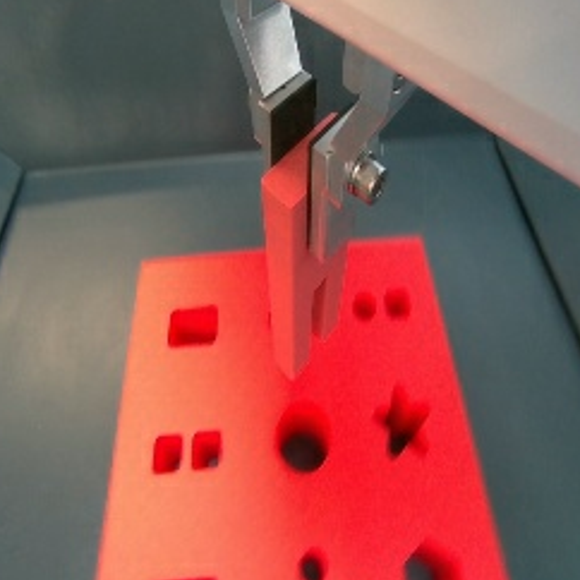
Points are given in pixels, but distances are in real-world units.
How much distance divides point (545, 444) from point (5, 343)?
45.1 centimetres

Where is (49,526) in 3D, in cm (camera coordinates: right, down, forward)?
(-17.2, 12.7, 26.3)

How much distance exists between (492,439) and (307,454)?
0.473 feet

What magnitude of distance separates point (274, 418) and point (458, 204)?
26.9cm

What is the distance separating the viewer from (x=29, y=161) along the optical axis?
0.405 metres

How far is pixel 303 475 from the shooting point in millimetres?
229

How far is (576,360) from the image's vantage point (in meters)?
0.315

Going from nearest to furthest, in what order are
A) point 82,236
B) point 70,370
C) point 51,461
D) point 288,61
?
point 288,61, point 51,461, point 70,370, point 82,236

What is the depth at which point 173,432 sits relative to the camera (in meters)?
0.241

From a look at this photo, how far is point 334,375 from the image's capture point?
25.7 cm

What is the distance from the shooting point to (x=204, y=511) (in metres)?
0.221

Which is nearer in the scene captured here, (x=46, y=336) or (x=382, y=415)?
(x=382, y=415)

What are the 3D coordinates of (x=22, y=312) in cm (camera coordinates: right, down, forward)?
(-24.4, 1.6, 33.7)

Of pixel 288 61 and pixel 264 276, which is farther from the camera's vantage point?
pixel 264 276

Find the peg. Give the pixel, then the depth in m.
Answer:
(295, 267), 0.146 m

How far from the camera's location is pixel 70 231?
14.83 inches

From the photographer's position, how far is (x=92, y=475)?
0.909 feet

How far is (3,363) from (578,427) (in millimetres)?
474
